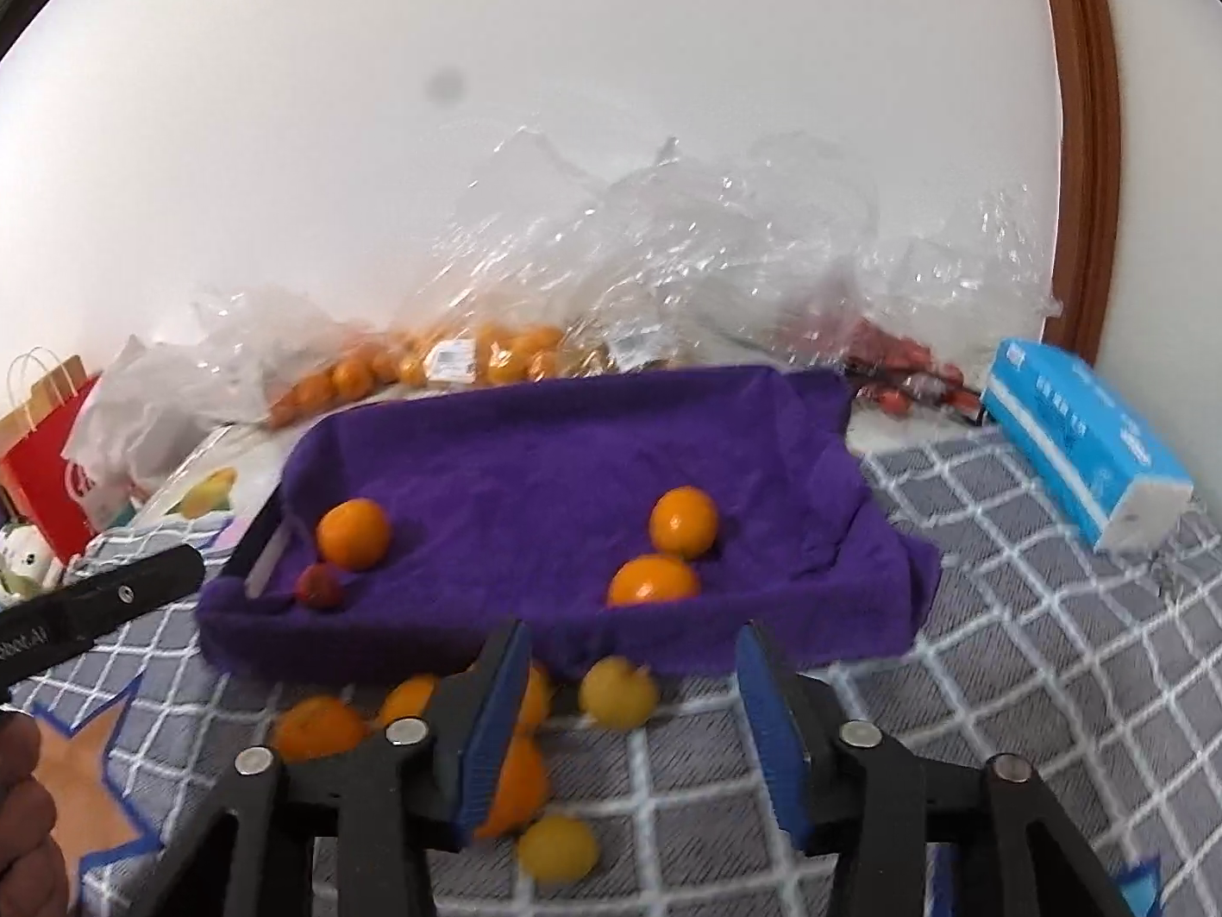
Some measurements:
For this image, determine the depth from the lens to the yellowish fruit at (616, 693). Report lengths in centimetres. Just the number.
17.9

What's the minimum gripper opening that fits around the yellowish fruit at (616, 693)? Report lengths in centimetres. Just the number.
2.7

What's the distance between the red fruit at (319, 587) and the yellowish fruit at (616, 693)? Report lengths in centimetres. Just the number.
15.7

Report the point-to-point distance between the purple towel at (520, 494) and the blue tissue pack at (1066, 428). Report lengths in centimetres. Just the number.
33.0

